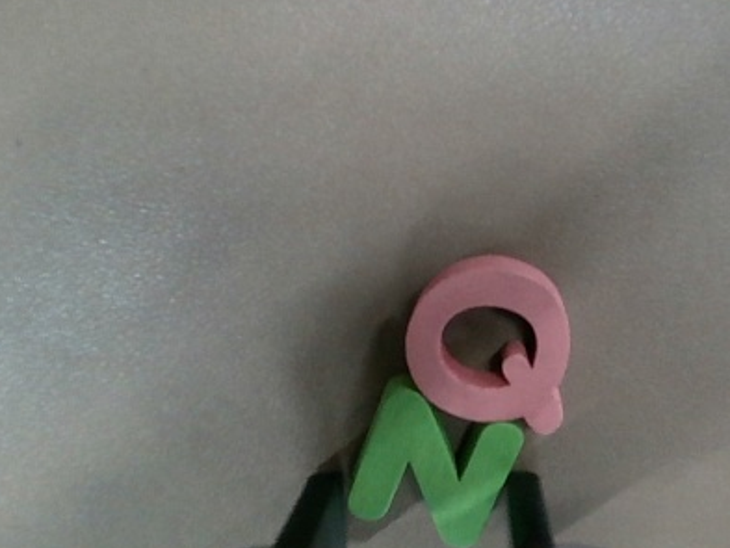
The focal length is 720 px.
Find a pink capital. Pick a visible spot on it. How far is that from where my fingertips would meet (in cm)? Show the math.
Where the fingertips would meet: at (423, 511), depth ≈ 16.4 cm
Pink capital: at (480, 283), depth ≈ 14.0 cm
Ahead = object depth - fingertip depth = 14.0 - 16.4 = -2.4 cm
Right of the fingertips ≈ 1.3 cm
Down from the fingertips ≈ -5.3 cm
Straight-line distance = √(ahead² + right² + down²) = √((-2.4)² + 1.3² + (-5.3)²) = 6.0 cm
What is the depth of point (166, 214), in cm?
14.0
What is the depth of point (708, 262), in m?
0.144
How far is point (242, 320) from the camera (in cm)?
14.7
